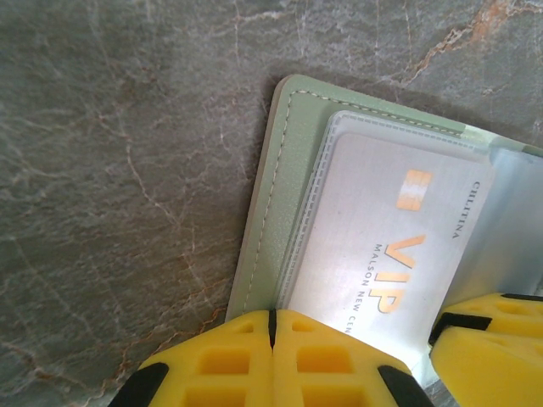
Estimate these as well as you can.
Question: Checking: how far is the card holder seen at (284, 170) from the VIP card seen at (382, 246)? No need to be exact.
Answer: ~4 centimetres

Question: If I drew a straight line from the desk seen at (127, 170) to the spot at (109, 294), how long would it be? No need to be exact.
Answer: ~3 centimetres

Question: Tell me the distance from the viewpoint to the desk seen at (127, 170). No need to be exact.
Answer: ~7 centimetres

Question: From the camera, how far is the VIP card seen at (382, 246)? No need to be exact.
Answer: ~9 centimetres

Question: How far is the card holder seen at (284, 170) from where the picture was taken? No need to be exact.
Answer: ~8 centimetres

